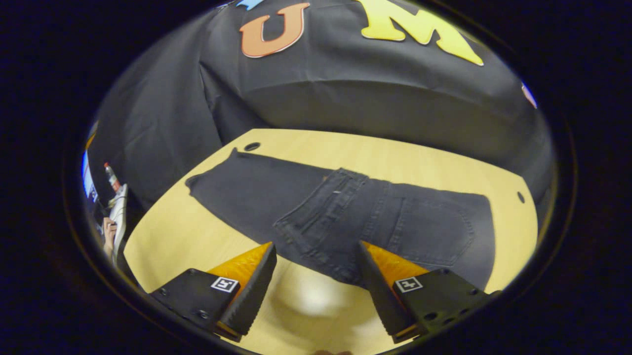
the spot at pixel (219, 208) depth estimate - 267 mm
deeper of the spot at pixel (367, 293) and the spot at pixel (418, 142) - the spot at pixel (418, 142)
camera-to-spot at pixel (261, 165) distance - 359 mm
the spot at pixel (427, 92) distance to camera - 273 mm
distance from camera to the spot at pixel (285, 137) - 498 mm
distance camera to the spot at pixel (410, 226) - 189 mm
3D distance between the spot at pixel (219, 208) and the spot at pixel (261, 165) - 152 mm
